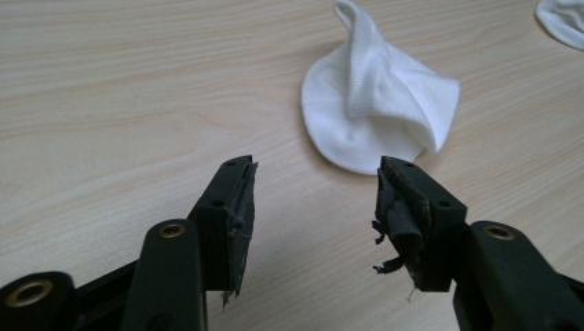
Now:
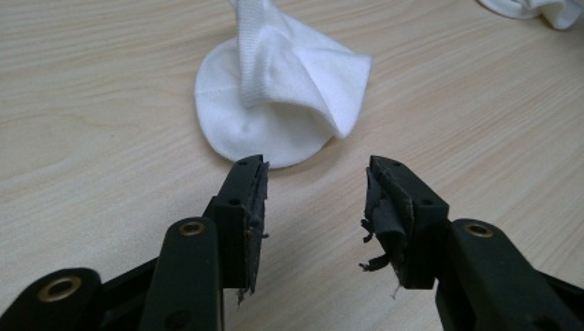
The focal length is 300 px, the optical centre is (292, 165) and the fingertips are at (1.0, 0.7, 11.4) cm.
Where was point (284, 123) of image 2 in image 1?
[380, 135]
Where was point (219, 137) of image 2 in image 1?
[327, 142]
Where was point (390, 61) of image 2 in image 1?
[466, 85]
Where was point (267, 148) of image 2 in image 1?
[368, 156]
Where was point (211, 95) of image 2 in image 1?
[317, 105]
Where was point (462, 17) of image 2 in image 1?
[532, 47]
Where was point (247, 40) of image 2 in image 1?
[357, 59]
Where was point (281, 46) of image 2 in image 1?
[386, 66]
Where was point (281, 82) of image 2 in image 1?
[391, 98]
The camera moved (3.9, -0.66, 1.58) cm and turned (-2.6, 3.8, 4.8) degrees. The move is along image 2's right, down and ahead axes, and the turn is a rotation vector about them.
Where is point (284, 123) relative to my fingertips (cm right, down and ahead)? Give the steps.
Match in image 1: (380, 135)
Lens distortion: small
Corrected for the turn = (380, 135) rotated by (2.6, -3.8, -4.8) degrees = (356, 115)
Disparity in x = 356 − 284 = 72 px
Pixels from centre = 356 − 292 = 64 px
Depth = (focal length × move right − pixels from centre × move ahead) ÷ disparity = (300 × 3.9 − 64 × 1.58) ÷ 72 = (1170 − 101.12) ÷ 72 = 1068.88 ÷ 72 = 14.8 cm
Right of the camera = (x − centre x) × depth ÷ focal length = (284 − 292) × 14.8 ÷ 300 = -0.4 cm
Down from the camera = (y − centre y) × depth ÷ focal length = (123 − 165) × 14.8 ÷ 300 = -2.1 cm
From the fingertips = (right, down, depth) − fingertips = (-0.4, -2.1, 14.8) − (1.0, 0.7, 11.4) = (-1.4, -2.8, 3.4) cm
Between the fingers? no
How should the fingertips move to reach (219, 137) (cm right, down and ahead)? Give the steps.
Match in image 1: (327, 142)
Lens distortion: small
Corrected for the turn = (327, 142) rotated by (2.6, -3.8, -4.8) degrees = (304, 126)
Disparity in x = 304 − 219 = 85 px
Pixels from centre = 304 − 292 = 12 px
Depth = (focal length × move right − pixels from centre × move ahead) ÷ disparity = (300 × 3.9 − 12 × 1.58) ÷ 85 = (1170 − 18.96) ÷ 85 = 1151.04 ÷ 85 = 13.5 cm
Right of the camera = (x − centre x) × depth ÷ focal length = (219 − 292) × 13.5 ÷ 300 = -3.3 cm
Down from the camera = (y − centre y) × depth ÷ focal length = (137 − 165) × 13.5 ÷ 300 = -1.3 cm
From the fingertips = (right, down, depth) − fingertips = (-3.3, -1.3, 13.5) − (1.0, 0.7, 11.4) = (-4.3, -2.0, 2.1) cm
Between the fingers? no
